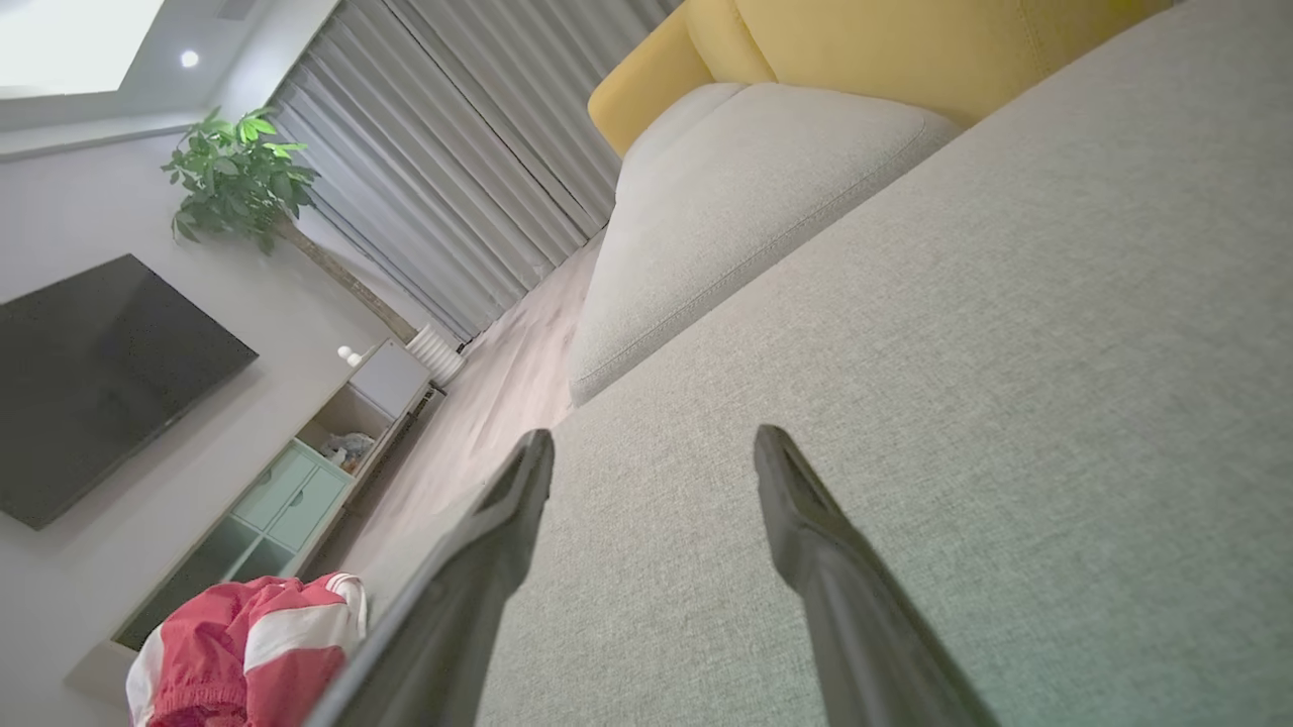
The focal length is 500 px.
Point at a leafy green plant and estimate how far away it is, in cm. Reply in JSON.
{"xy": [237, 172], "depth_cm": 261.1}
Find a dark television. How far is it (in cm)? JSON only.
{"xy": [91, 383], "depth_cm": 188.6}
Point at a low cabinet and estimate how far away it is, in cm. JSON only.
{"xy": [293, 496], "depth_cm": 205.4}
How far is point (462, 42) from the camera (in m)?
3.02
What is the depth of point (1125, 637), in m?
0.12
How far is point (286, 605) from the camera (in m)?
0.38
